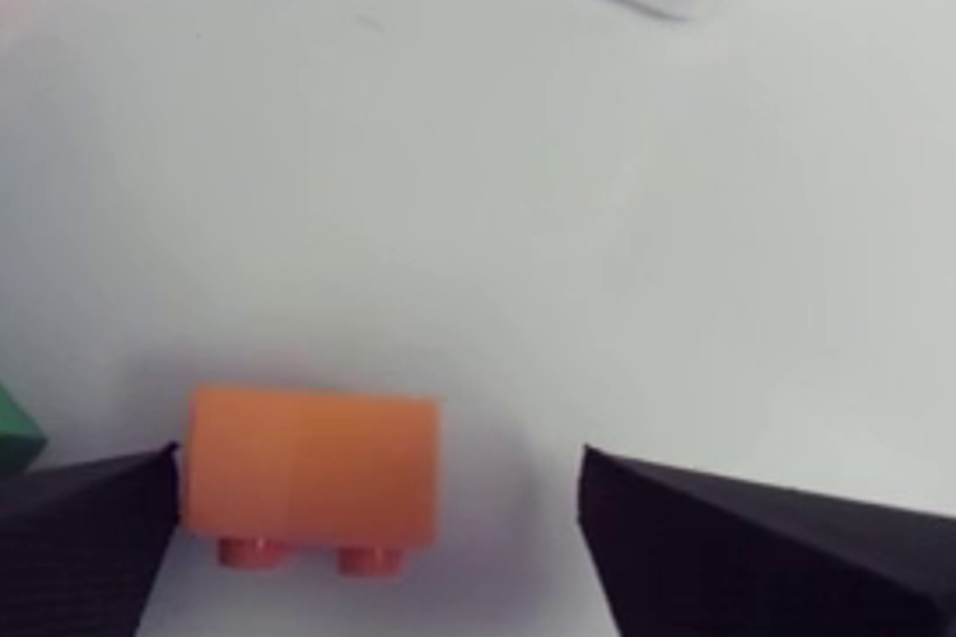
Q: Which side edge, right or left, would the orange brick seen at (306, 460) leave the frame through if it took the shortest horizontal path out?
A: left
Q: Gust hitting the orange brick seen at (306, 460) on its outward-facing side: would it move left or right in the photo?
A: right
